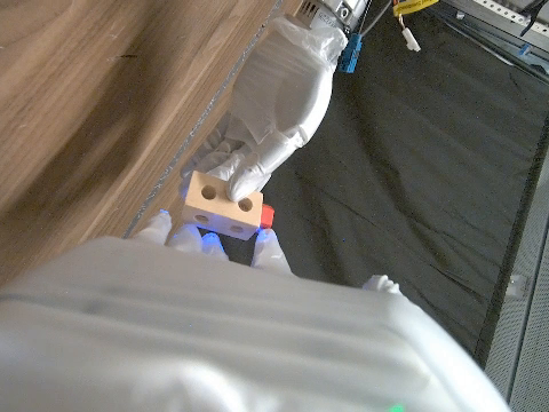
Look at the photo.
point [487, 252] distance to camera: 30.1 inches.
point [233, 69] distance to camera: 19.1 inches.
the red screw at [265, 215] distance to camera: 8.7 inches.
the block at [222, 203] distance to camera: 7.8 inches.
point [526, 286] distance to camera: 54.0 inches.
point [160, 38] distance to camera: 11.0 inches.
